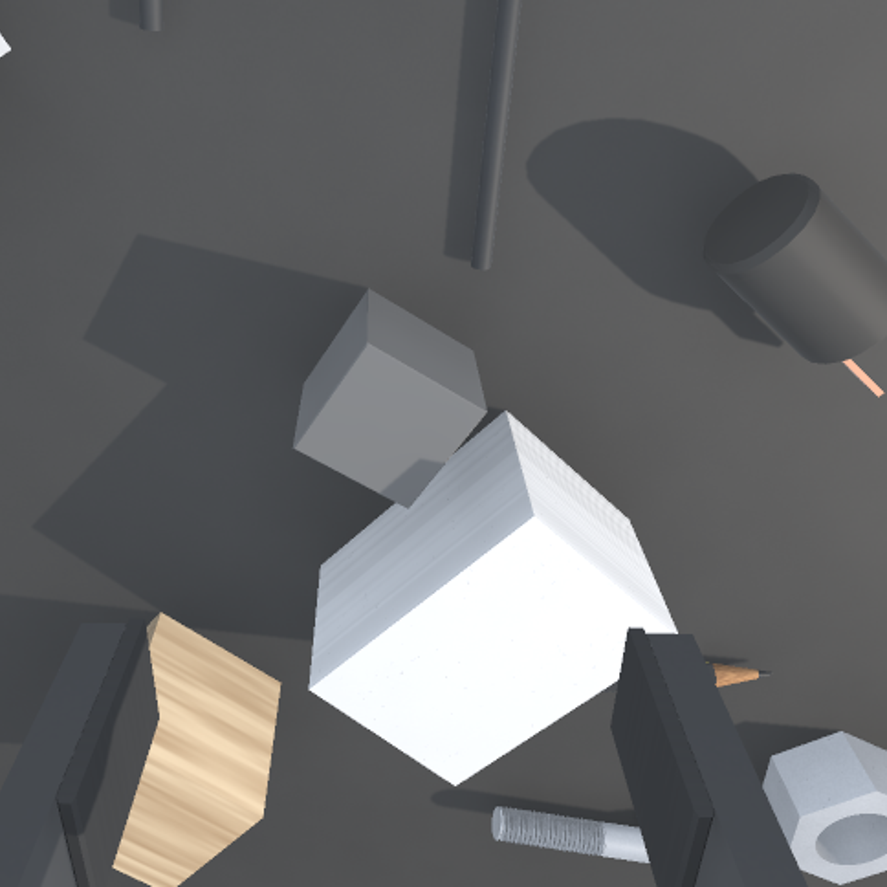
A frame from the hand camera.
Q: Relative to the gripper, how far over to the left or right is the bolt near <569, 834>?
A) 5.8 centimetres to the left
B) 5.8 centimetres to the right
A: B
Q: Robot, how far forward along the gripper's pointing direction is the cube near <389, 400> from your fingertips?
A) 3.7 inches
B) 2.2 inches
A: B
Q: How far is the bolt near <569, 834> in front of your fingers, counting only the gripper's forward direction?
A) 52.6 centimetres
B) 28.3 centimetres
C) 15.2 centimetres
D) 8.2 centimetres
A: D
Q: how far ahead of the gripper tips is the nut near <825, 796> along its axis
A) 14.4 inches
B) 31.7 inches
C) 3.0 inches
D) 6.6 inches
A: C
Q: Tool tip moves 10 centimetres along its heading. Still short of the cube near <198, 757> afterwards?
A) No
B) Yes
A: A
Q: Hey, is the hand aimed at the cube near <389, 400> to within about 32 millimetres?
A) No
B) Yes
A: B
